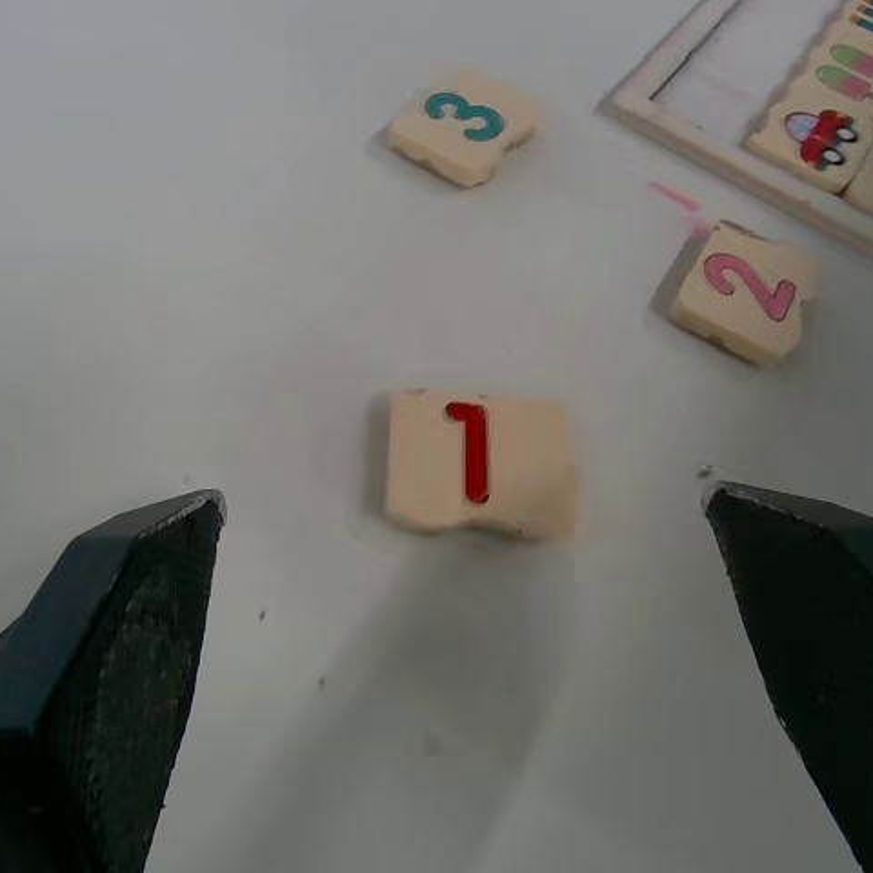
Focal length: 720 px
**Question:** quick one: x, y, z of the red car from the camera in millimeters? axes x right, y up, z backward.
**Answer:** (119, 85, -198)

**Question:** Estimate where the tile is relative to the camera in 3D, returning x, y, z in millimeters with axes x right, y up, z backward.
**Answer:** (14, -5, -135)

